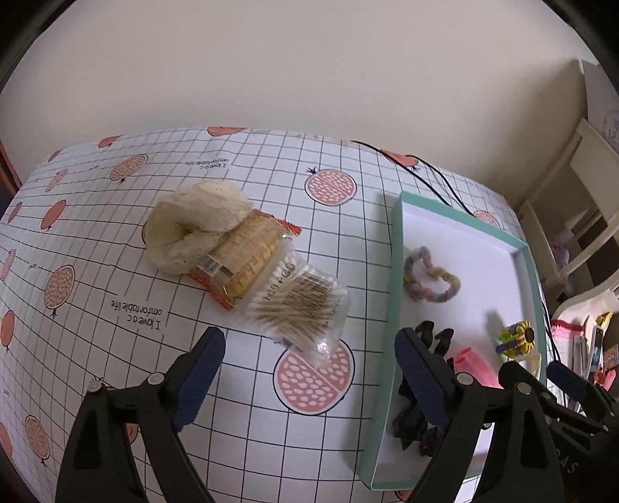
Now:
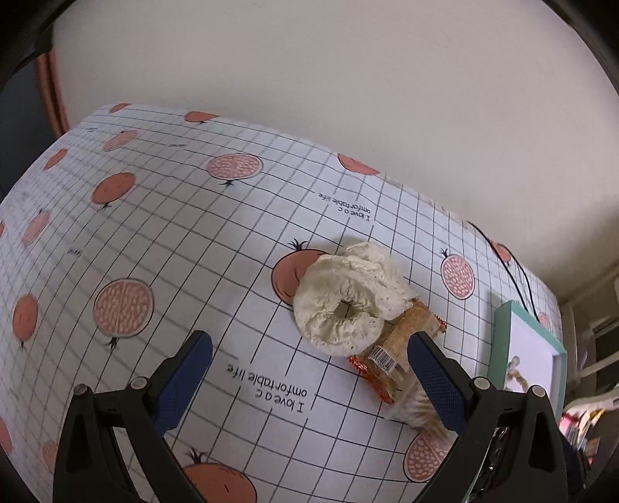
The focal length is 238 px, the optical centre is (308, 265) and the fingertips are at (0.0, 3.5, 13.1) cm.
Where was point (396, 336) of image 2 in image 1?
[224, 243]
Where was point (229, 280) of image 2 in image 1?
[116, 243]
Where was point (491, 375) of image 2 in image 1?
[393, 276]
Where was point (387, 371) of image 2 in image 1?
[212, 273]
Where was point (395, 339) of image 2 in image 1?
[223, 246]
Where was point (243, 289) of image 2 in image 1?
[123, 245]
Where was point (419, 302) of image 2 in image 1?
[256, 211]
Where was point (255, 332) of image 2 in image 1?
[128, 272]
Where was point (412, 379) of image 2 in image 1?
[249, 284]
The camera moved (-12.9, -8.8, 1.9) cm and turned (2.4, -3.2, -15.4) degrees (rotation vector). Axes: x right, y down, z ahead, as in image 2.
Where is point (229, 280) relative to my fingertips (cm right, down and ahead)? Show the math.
Match in image 1: (116, 243)
Lens distortion: too large to triangulate
Depth by eye ≈ 20.5 cm
Right of the camera ≈ -7.0 cm
Down from the camera ≈ 1.3 cm
Offset = (right, down, depth) − fingertips = (-7.0, 1.3, 20.5) − (0.0, 3.5, 13.1) = (-7.0, -2.2, 7.4) cm
Between the fingers? no
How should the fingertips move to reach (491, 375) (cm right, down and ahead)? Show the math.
Match in image 1: (393, 276)
Lens distortion: too large to triangulate
Depth by eye ≈ 19.3 cm
Right of the camera ≈ 21.4 cm
Down from the camera ≈ 12.9 cm
Offset = (right, down, depth) − fingertips = (21.4, 12.9, 19.3) − (0.0, 3.5, 13.1) = (21.4, 9.4, 6.2) cm
Between the fingers? no
